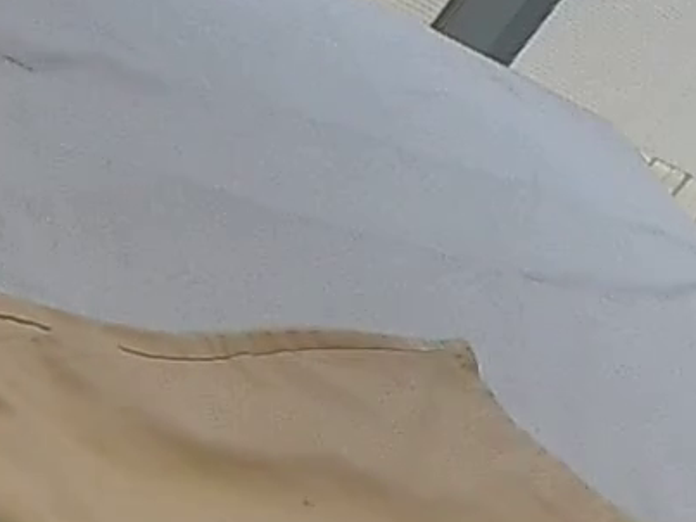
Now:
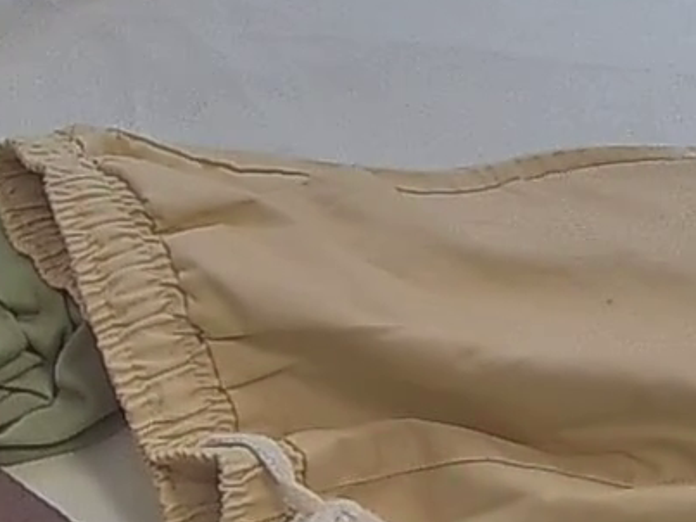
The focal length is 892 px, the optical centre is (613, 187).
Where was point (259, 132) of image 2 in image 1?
[6, 259]
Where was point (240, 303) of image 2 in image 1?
out of view
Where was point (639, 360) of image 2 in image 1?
out of view
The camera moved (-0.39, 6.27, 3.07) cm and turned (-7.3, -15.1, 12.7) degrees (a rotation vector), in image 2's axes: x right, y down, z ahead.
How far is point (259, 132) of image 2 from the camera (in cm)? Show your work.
In image 1: (6, 259)
Lens distortion: too large to triangulate
Depth ≈ 43.0 cm
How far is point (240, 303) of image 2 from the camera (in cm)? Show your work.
In image 1: out of view, so can't triangulate
Depth ≈ 25.0 cm
